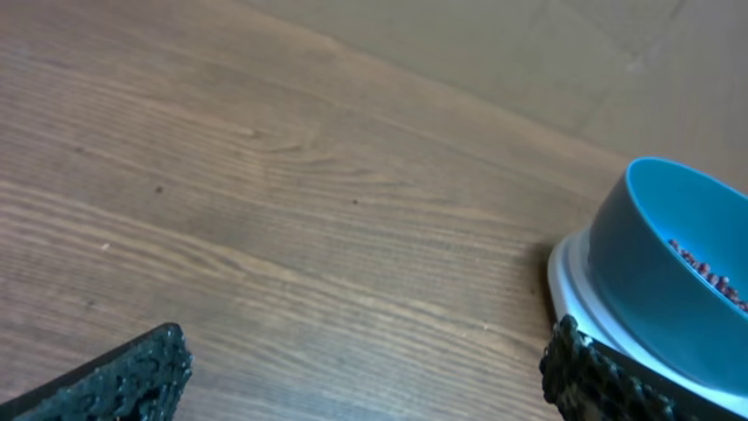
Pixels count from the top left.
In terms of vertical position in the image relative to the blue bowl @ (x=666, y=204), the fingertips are further down.
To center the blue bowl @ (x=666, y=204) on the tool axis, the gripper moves 23.8 cm to the right and 5.8 cm down.
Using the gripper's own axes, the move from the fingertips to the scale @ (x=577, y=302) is 14.1 cm to the right, 10.1 cm down and 13.8 cm forward.
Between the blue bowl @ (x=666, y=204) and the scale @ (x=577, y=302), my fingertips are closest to the scale.
